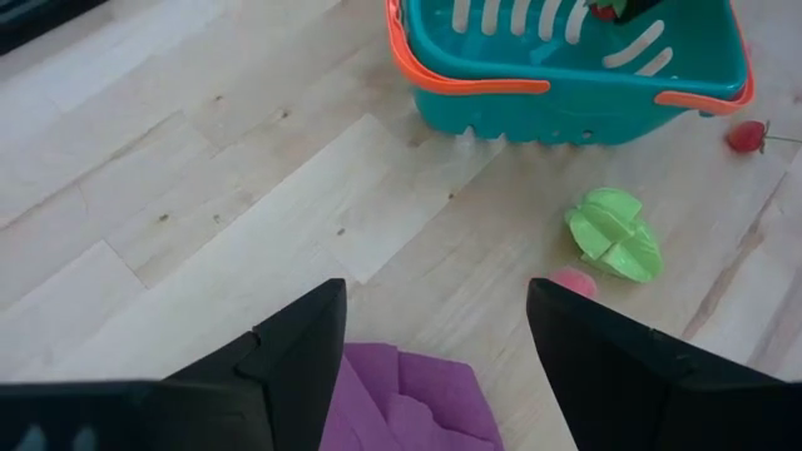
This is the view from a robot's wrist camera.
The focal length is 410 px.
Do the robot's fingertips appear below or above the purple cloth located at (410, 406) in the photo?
Above
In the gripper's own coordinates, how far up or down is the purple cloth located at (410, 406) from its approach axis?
Down by 9.1 cm
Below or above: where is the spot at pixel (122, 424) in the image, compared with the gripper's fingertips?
Below
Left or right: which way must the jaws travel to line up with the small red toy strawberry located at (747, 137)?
Right
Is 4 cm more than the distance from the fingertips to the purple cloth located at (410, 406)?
No
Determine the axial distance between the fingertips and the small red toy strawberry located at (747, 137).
25.1 cm
